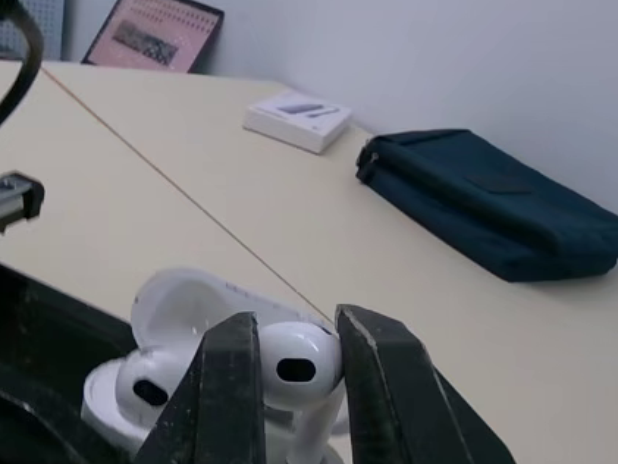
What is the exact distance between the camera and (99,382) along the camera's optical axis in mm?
105

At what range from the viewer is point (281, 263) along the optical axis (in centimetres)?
41.5

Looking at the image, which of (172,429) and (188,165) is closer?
(172,429)

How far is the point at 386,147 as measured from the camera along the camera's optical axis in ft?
1.907

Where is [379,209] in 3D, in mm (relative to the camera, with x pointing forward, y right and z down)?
(562, 66, -21)

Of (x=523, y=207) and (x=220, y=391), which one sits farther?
(x=523, y=207)

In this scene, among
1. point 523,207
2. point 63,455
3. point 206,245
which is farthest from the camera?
point 523,207

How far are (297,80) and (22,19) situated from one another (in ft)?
2.428

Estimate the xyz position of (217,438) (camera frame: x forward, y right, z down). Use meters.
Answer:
(0.063, -0.010, 0.023)

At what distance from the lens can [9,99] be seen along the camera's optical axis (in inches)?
7.32

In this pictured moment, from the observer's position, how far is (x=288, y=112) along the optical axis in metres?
0.682

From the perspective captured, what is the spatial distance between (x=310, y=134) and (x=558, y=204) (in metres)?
0.259

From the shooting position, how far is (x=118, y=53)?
1085 mm

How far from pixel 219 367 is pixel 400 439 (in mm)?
25

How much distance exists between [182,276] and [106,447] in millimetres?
34

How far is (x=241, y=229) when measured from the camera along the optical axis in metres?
0.438

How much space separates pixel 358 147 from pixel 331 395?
64.1cm

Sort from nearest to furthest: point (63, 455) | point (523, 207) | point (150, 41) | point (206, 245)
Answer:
point (63, 455) → point (206, 245) → point (523, 207) → point (150, 41)

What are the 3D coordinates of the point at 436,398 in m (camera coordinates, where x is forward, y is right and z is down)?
(0.070, 0.015, 0.020)

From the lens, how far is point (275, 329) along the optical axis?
0.306ft

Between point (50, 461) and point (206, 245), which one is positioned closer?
point (50, 461)

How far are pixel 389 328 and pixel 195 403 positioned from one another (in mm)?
31

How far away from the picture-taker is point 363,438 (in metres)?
0.076
